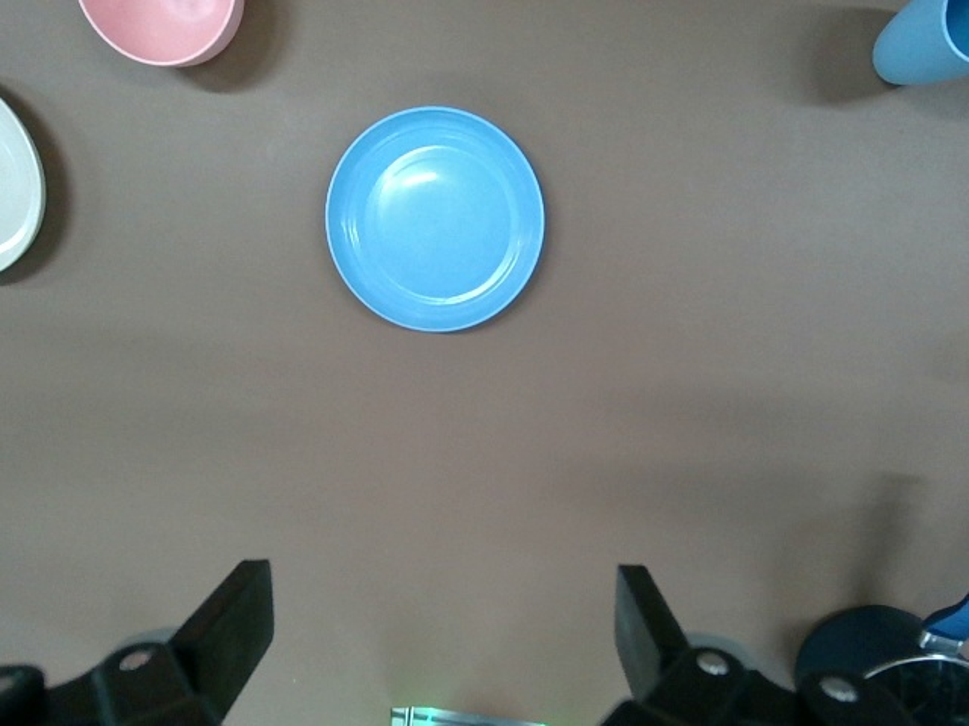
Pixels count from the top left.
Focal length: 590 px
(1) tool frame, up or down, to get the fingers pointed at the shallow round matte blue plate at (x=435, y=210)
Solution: Up
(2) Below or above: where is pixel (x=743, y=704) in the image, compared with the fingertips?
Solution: Below
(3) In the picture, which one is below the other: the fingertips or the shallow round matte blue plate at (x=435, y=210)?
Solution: The fingertips
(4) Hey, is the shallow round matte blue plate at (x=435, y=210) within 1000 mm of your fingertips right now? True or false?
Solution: True
